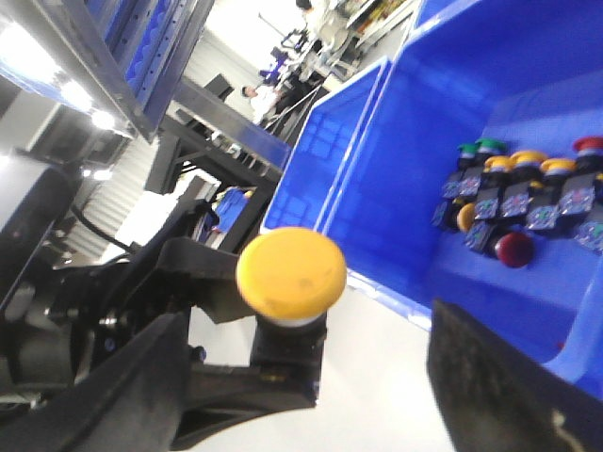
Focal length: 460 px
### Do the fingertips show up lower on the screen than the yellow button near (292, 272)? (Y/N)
Y.

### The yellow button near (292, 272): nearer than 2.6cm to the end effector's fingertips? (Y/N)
N.

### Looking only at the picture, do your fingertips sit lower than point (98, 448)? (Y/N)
N.

